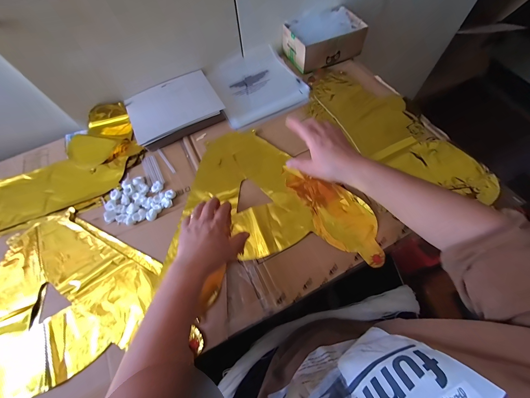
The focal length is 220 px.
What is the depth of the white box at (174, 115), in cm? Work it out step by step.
Edges: (133, 129), (214, 91)
True size ≈ 21.4 cm
Apparent size = sqrt((214 - 133)^2 + (129 - 91)^2) = 89 px
Depth = focal length * true size / apparent size = 220 * 21.4 / 89 = 52.9 cm
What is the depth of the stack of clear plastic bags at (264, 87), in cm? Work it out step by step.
Edges: (227, 118), (307, 85)
True size ≈ 22.5 cm
Apparent size = sqrt((307 - 227)^2 + (118 - 85)^2) = 87 px
Depth = focal length * true size / apparent size = 220 * 22.5 / 87 = 56.9 cm
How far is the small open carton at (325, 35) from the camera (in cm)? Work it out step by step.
Edges: (283, 52), (367, 25)
True size ≈ 23.5 cm
Apparent size = sqrt((367 - 283)^2 + (52 - 25)^2) = 88 px
Depth = focal length * true size / apparent size = 220 * 23.5 / 88 = 58.8 cm
